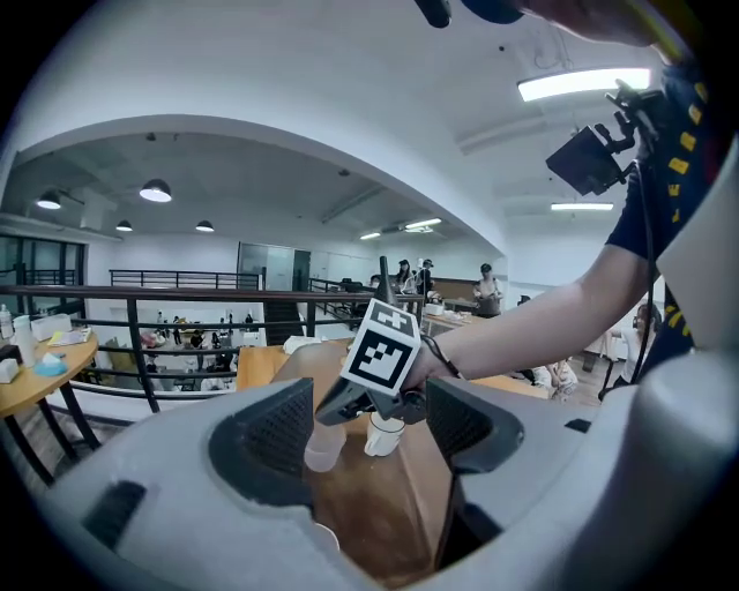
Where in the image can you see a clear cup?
(325, 447)

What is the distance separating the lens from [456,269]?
5.166 meters

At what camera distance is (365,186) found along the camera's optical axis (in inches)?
161.24

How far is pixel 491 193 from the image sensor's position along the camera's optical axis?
3015 mm

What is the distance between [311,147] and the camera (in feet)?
3.541

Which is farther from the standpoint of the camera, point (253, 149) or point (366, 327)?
point (253, 149)

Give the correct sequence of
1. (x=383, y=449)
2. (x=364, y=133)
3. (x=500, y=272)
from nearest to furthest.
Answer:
(x=383, y=449) < (x=364, y=133) < (x=500, y=272)

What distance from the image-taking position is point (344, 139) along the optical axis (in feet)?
3.744

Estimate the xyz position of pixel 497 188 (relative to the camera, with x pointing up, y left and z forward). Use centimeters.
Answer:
(233.9, -284.7, 297.6)

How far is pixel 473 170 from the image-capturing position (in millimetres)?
2478

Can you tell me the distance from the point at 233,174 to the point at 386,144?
4187 mm

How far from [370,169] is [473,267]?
460.2cm

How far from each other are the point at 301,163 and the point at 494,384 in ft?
14.945

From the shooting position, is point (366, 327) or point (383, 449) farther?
point (383, 449)

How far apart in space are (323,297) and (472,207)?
9.265ft

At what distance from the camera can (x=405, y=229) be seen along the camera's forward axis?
504.9 cm

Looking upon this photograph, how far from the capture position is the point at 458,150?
215.4 centimetres

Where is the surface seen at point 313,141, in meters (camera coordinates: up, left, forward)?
(1.143, 0.406, 1.019)
